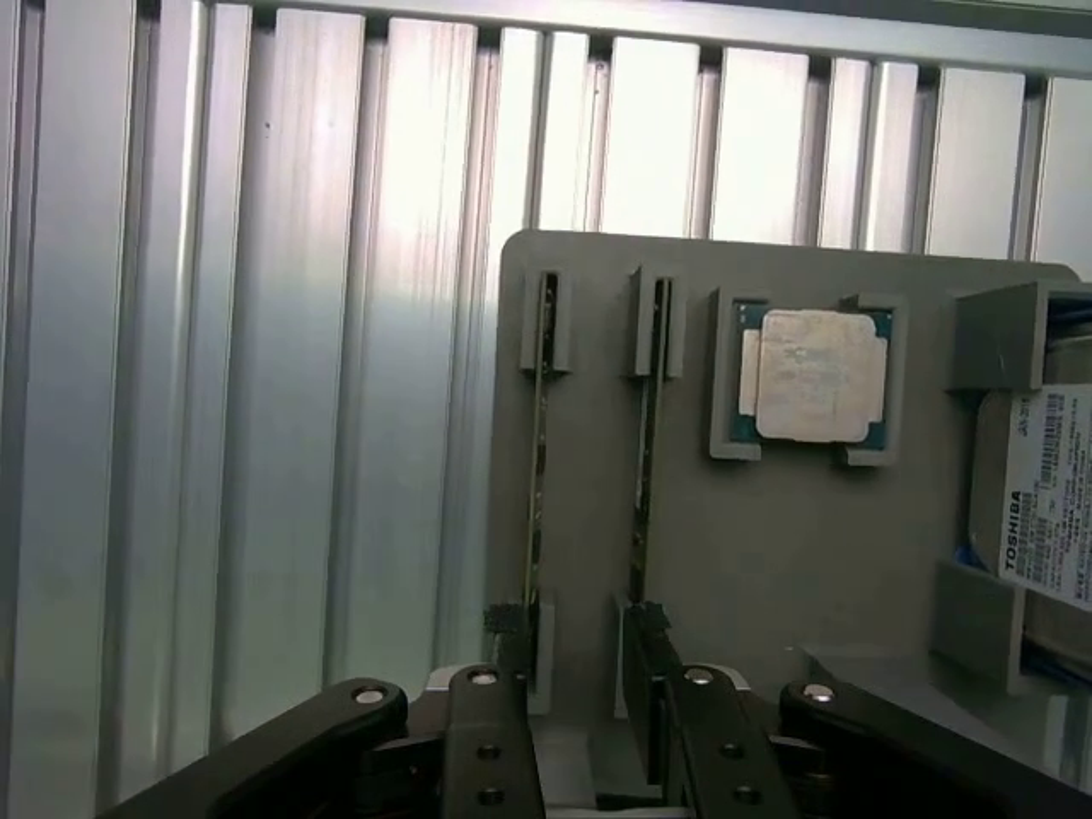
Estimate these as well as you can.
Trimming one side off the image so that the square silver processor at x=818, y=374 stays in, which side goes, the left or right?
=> left
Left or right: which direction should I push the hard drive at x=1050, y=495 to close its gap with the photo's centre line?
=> left
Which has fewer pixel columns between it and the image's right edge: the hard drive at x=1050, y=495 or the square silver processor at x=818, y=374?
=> the hard drive
